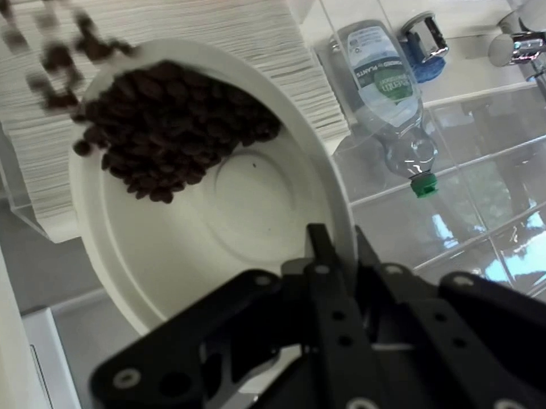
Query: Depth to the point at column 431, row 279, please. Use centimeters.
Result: Roughly 57.0 cm
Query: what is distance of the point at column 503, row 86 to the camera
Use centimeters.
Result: Roughly 71.6 cm
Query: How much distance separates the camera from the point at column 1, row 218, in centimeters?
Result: Roughly 34.0 cm
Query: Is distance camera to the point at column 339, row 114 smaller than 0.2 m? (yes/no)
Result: No
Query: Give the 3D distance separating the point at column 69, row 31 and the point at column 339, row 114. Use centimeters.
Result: Roughly 21.5 cm
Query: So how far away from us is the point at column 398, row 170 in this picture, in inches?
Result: Roughly 20.6 in
